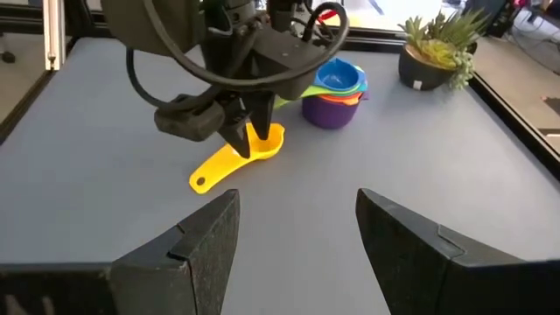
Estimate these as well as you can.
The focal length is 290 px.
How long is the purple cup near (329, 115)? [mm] My estimate is 69 millimeters.
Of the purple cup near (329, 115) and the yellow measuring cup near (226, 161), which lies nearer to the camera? The yellow measuring cup, it seems.
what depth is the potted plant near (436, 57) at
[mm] It's 451 millimeters away.
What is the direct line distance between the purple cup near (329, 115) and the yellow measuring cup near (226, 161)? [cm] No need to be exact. About 16 centimeters apart.
